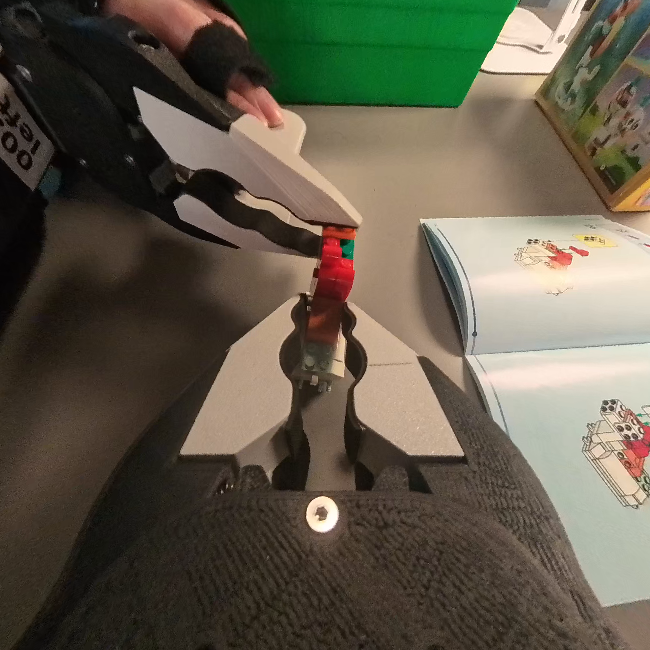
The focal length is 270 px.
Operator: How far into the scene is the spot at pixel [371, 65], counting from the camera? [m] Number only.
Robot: 0.279
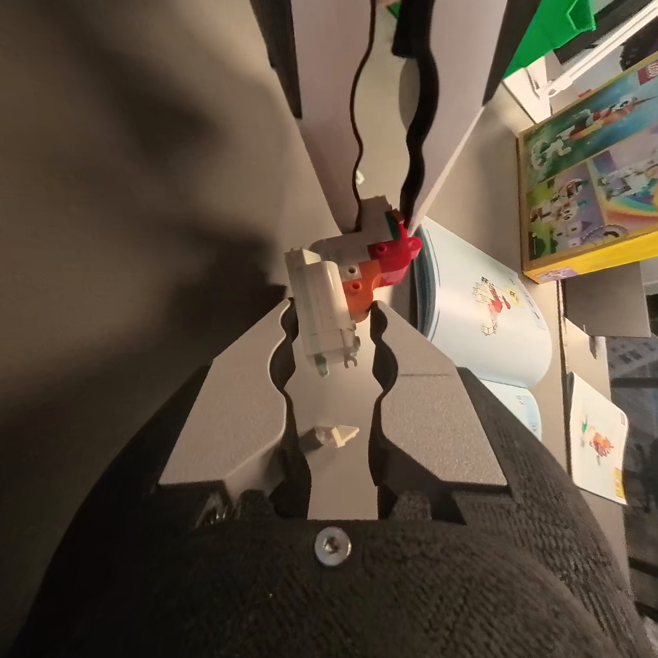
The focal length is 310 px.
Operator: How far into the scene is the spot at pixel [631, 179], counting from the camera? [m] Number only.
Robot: 0.283
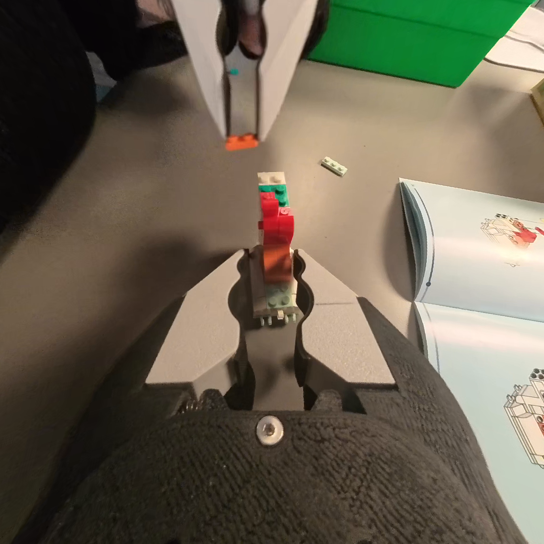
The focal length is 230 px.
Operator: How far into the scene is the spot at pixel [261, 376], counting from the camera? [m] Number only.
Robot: 0.143
